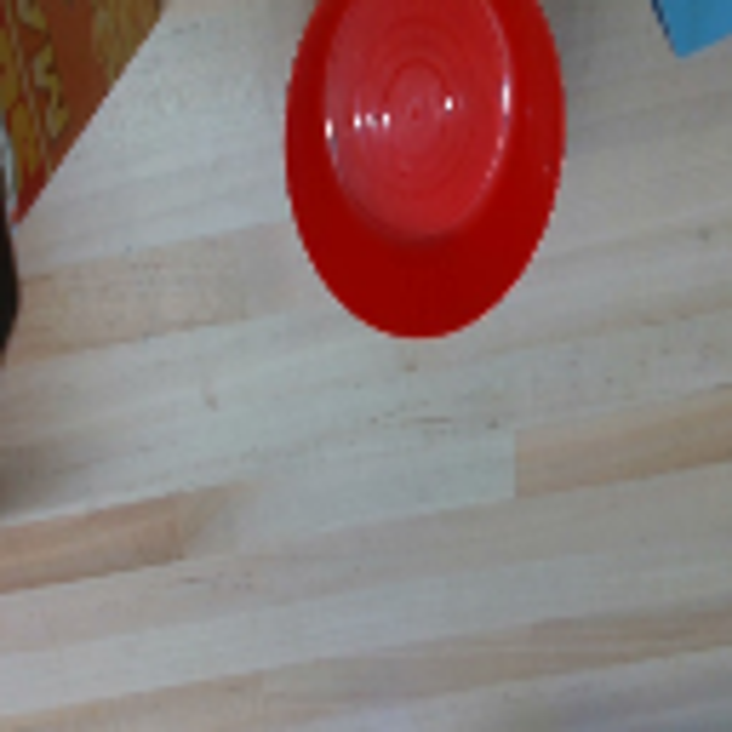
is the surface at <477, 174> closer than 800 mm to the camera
yes

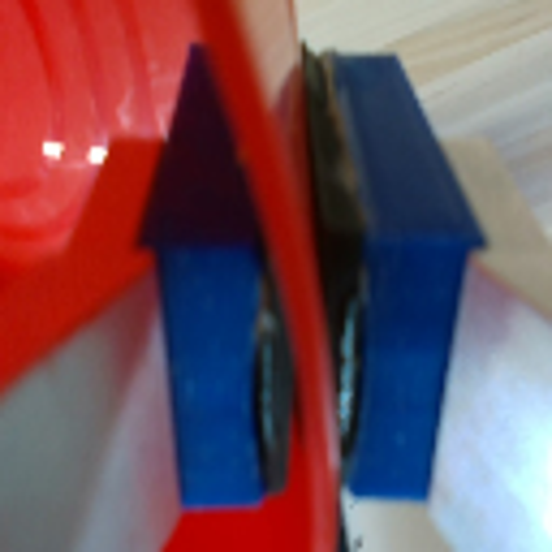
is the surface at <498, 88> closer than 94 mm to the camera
no

